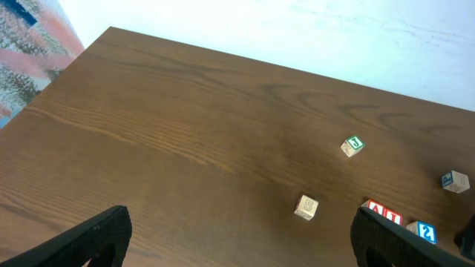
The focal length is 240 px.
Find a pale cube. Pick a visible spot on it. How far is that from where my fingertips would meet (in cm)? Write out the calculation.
Where the fingertips would meet: at (236, 218), depth ≈ 9.5 cm
Pale cube: at (353, 144), depth ≈ 50.3 cm
Forward = object depth - fingertip depth = 50.3 - 9.5 = 40.8 cm
Right of the fingertips ≈ 24.0 cm
Down from the fingertips ≈ -1.0 cm
Distance = √(forward² + right² + down²) = √(40.8² + 24.0² + (-1.0)²) = 47.3 cm
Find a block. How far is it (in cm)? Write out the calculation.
Pixel: (306, 208)
Edge pixels: (297, 203), (315, 211)
Size in the image = √((315 - 297)² + (211 - 203)²) = 20 px
True size ≈ 3.3 cm
Depth = focal length × true size / size in the image = 240 × 3.3 / 20 = 39.6 cm
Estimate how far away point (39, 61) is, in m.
0.80
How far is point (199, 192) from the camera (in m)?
0.46
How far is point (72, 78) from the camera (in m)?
0.61
